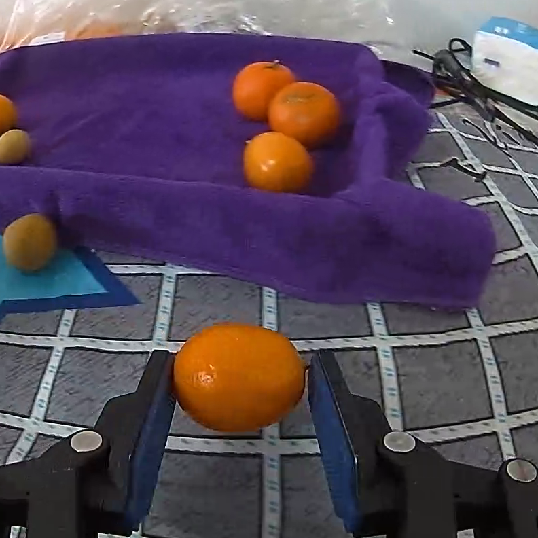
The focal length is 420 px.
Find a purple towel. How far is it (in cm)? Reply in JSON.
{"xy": [167, 202], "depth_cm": 16.8}
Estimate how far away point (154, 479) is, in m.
0.08
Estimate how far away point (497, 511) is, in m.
0.06
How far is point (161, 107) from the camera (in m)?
0.28
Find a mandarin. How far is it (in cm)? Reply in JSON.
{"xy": [238, 378], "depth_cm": 10.5}
